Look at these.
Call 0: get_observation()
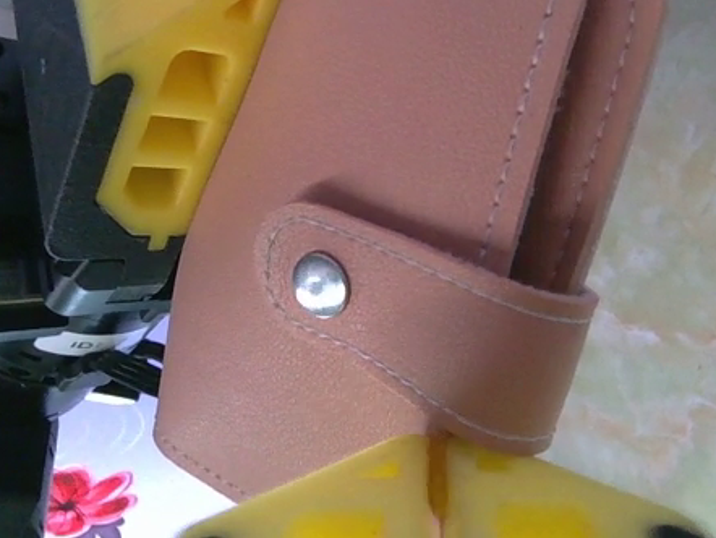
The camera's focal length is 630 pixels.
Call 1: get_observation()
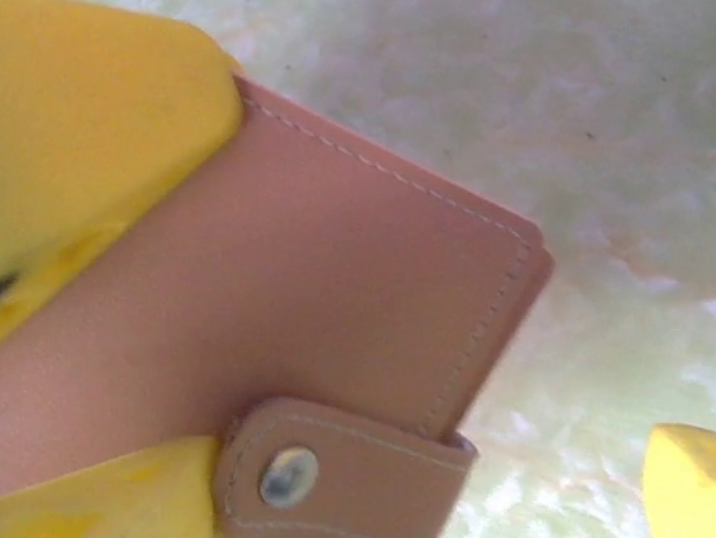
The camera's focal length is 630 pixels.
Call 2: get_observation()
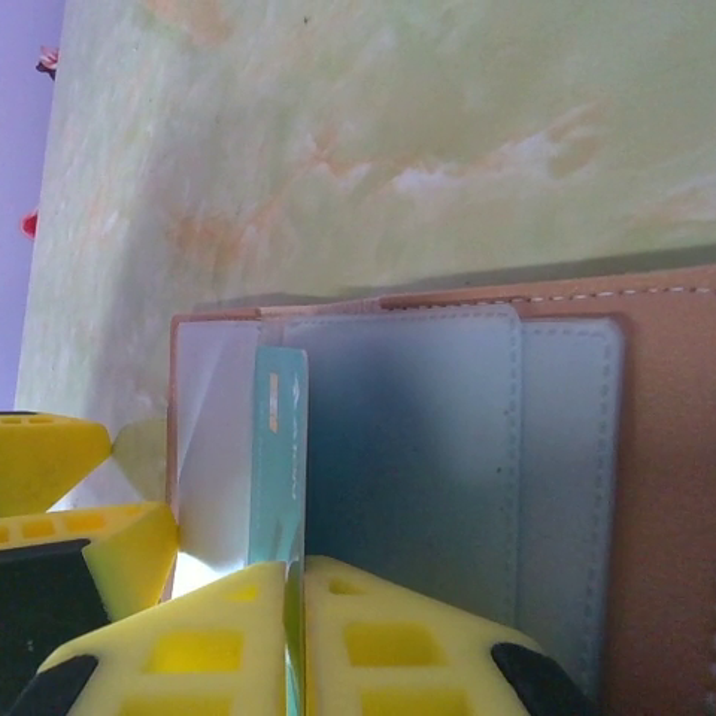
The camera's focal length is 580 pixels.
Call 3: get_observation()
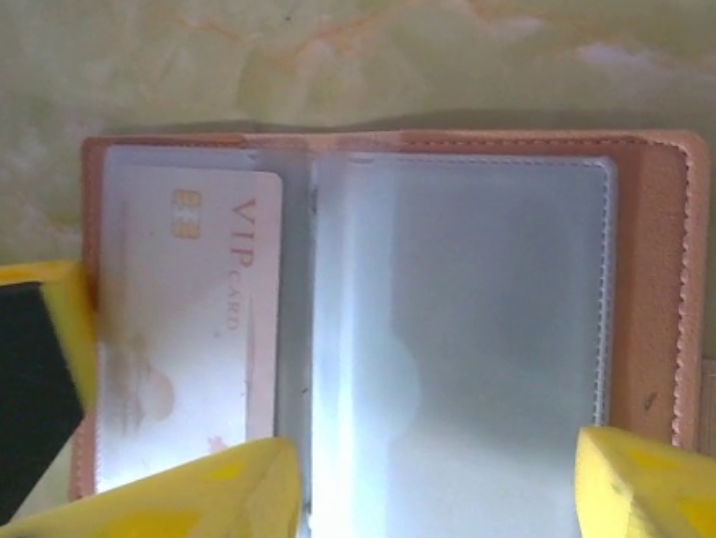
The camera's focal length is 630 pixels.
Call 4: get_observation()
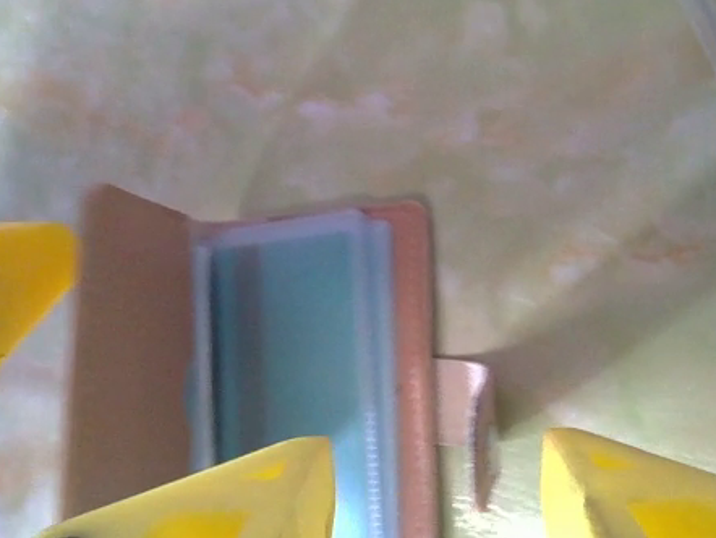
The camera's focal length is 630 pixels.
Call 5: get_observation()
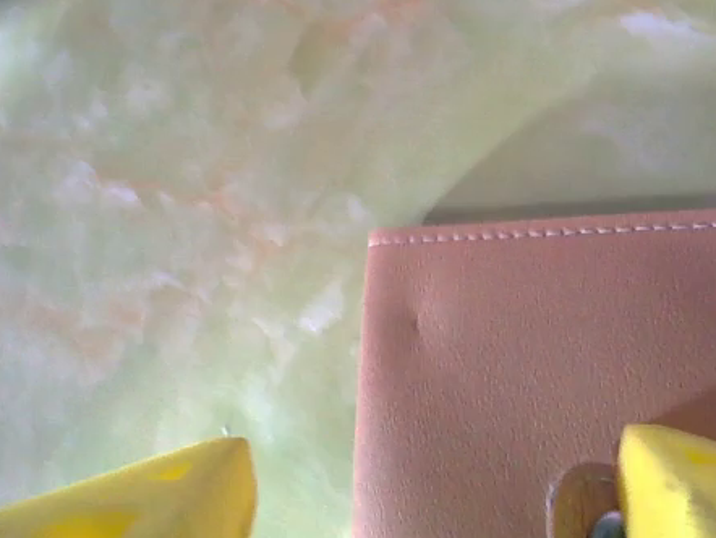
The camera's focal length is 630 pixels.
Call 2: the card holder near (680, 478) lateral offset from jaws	4 cm right
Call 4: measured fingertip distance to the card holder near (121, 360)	13 cm
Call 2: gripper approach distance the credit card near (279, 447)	3 cm
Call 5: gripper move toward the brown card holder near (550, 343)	2 cm right, 1 cm up and 2 cm forward
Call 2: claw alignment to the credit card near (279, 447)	0 cm left and 1 cm up
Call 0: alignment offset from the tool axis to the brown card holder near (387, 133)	1 cm left and 4 cm up
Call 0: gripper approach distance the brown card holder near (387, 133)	2 cm
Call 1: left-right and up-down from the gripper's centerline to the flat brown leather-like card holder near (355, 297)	1 cm left and 2 cm up
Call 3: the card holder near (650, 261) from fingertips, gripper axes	4 cm right, 1 cm up and 3 cm forward
